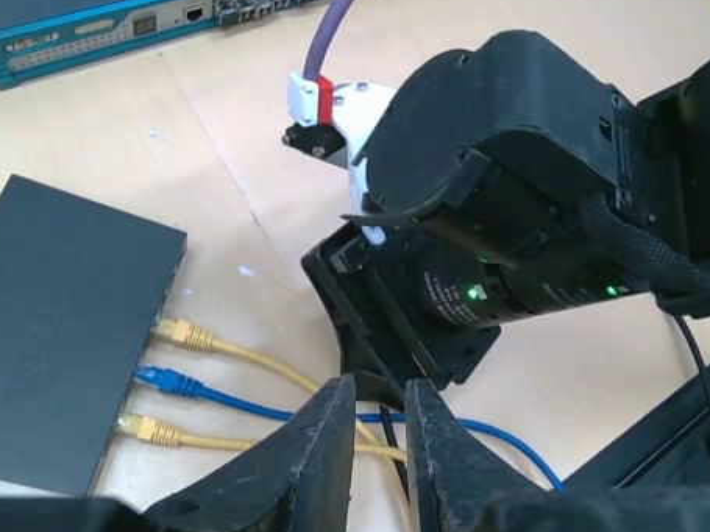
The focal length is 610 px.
Determine whether the small black rectangular box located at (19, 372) is within 20 in of the end-effector fingertips. Answer: yes
